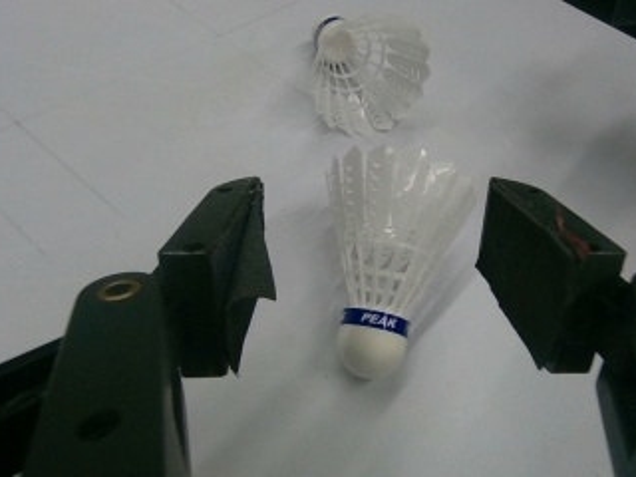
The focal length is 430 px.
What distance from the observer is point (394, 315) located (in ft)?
0.494

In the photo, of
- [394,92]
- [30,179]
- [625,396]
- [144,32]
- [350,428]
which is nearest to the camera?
[625,396]

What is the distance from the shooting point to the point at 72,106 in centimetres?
21.9

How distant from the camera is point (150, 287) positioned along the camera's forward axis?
0.252 feet

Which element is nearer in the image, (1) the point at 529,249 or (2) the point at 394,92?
(1) the point at 529,249

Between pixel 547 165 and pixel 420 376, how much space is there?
6.19 inches

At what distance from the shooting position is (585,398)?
171mm

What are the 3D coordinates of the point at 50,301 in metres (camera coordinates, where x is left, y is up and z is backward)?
(0.098, -0.023, -0.166)

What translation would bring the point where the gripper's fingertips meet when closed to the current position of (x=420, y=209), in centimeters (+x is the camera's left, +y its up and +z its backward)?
(-2.4, 0.6, -4.6)

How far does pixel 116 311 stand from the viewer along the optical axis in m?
0.072

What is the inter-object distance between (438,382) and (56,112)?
214 millimetres

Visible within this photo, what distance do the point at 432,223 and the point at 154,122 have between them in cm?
14.9

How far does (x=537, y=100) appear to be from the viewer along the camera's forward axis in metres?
0.280

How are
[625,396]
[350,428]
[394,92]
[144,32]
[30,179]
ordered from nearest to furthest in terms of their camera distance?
[625,396] < [350,428] < [30,179] < [394,92] < [144,32]

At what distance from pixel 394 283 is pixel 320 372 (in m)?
0.045

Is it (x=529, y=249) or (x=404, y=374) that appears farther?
(x=404, y=374)

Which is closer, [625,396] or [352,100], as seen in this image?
[625,396]

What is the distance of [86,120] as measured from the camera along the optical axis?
0.707ft

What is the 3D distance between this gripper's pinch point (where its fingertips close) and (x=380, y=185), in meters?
0.050

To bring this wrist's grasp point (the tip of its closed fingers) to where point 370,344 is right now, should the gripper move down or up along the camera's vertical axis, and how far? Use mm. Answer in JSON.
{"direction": "down", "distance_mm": 41}

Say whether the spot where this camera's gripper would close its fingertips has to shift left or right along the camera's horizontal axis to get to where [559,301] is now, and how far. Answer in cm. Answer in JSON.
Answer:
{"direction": "right", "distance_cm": 3.1}

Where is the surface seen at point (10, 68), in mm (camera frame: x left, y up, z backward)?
(152, 85, -227)

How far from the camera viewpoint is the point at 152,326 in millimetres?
68

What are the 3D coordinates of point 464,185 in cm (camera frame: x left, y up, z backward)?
(-5.5, 2.0, -15.7)

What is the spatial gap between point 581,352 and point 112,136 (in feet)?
0.693

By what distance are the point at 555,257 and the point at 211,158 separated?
17.1 centimetres

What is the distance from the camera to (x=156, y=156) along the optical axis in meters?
0.210
